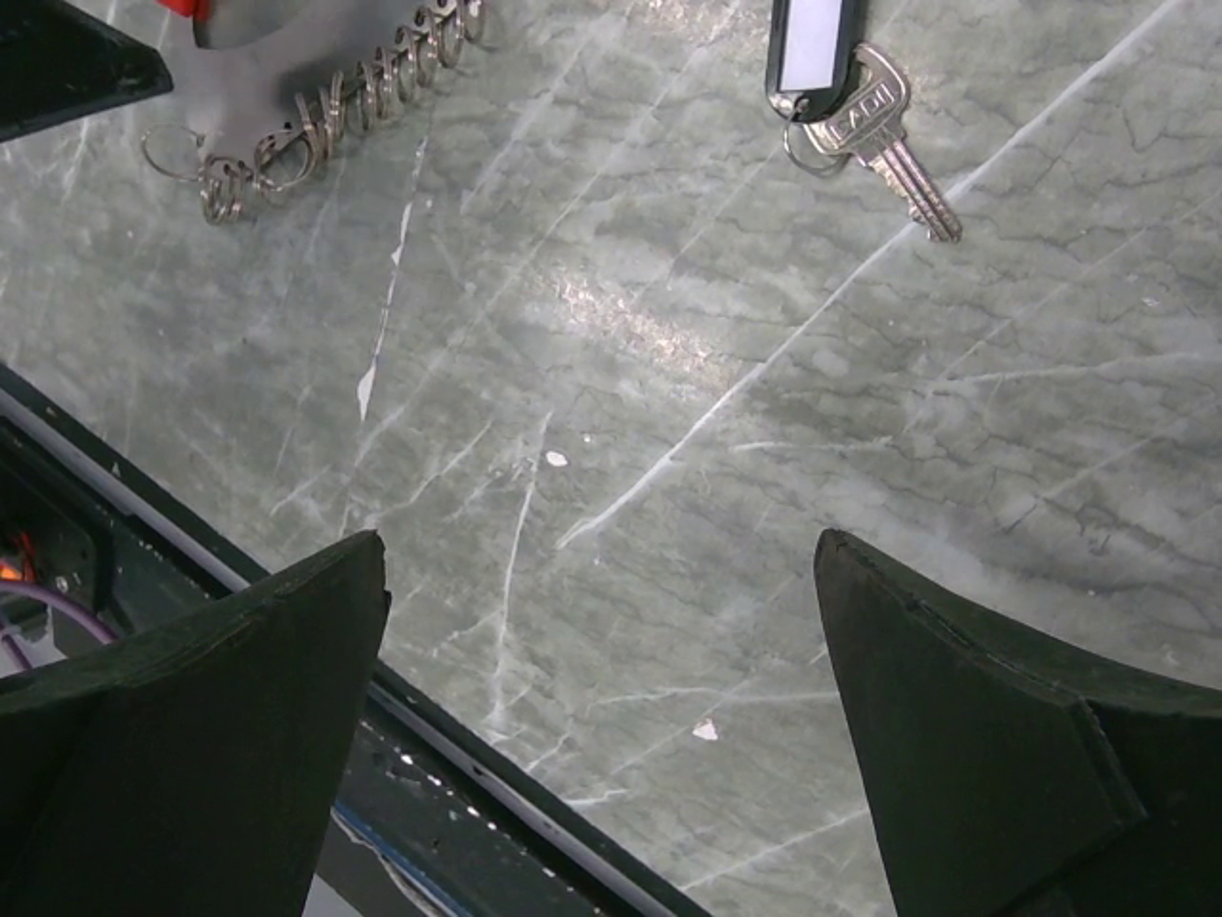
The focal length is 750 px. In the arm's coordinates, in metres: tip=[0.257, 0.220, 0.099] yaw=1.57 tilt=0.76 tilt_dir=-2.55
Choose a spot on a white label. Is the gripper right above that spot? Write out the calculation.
White label: at (812, 33)
Where the gripper would land: (750, 448)
Error right in the image ≈ 0.014 m
Error up in the image ≈ 0.109 m
Image right, in the arm's axes = (cos(yaw), sin(yaw)) = (cos(1.57), sin(1.57)) = (0.001, 1.000)
Image up, in the arm's axes = (-sin(yaw), cos(yaw)) = (-1.000, 0.001)
Move = error right · image right + error up · image up = 0.014 · (0.001, 1.000) + 0.109 · (-1.000, 0.001) = (-0.109, 0.014) m
Goal = tip + move = (0.257, 0.220) + (-0.109, 0.014) = (0.148, 0.234) m
Distance to move = √((-0.109)² + 0.014²) = 0.110 m
Lined up (within 0.02 m)? 0.110 ≥ 0.02, so no
